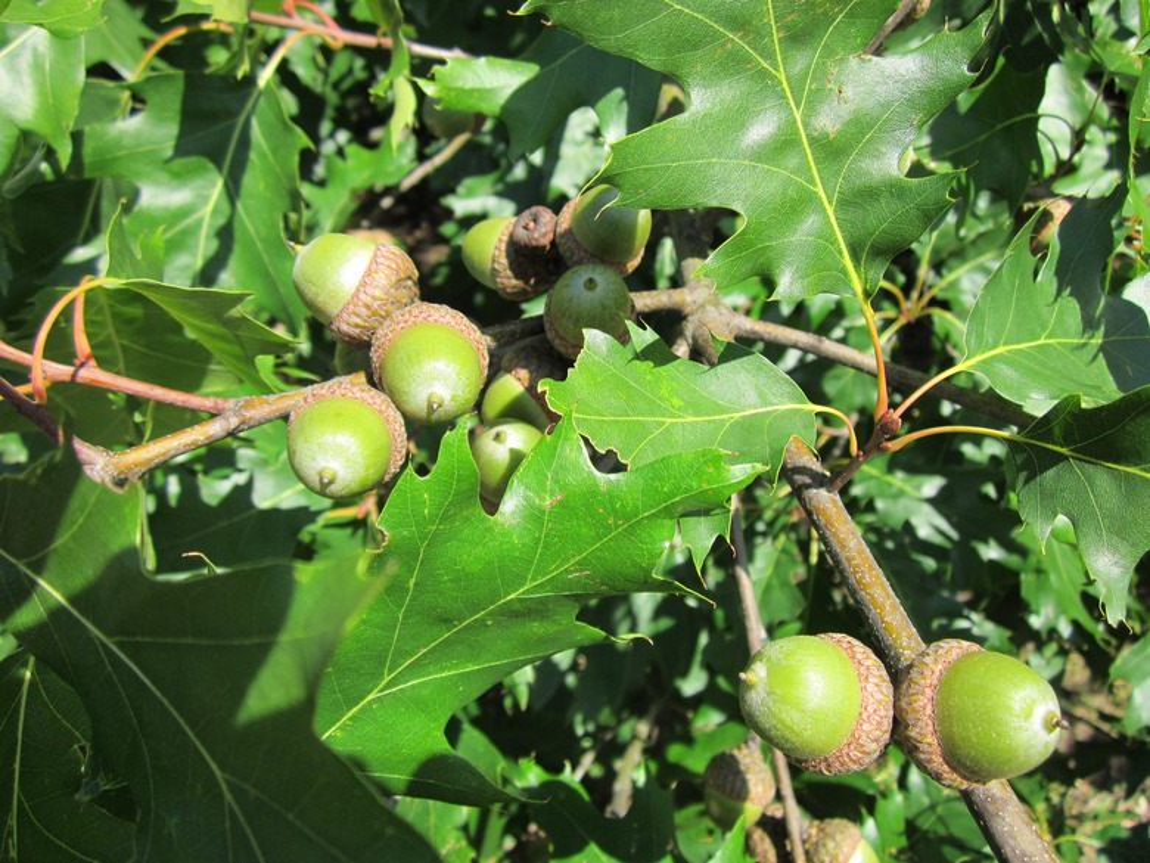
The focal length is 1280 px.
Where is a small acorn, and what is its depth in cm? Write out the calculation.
Location: (975, 714)
Opposite edges: (895, 697), (1059, 733)
Span in the image = sqrt((1059 - 895)**2 + (733 - 697)**2) = 168 px
Physical span ~ 2.4 cm
Depth = focal length * physical span / span in the image = 1280 * 2.4 / 168 = 18.3 cm
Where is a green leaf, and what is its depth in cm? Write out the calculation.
Location: (494, 593)
Opposite edges: (329, 744), (715, 452)
Span in the image = sqrt((715 - 329)**2 + (744 - 452)**2) = 484 px
Physical span ~ 6.9 cm
Depth = focal length * physical span / span in the image = 1280 * 6.9 / 484 = 18.2 cm
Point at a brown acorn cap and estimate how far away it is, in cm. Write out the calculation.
Location: (867, 713)
Opposite edges: (851, 772), (870, 649)
Span in the image = sqrt((870 - 851)**2 + (772 - 649)**2) = 124 px
Physical span ~ 1.9 cm
Depth = focal length * physical span / span in the image = 1280 * 1.9 / 124 = 19.6 cm
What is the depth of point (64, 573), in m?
0.172
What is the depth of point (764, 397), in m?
0.204
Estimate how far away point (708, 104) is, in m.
0.197
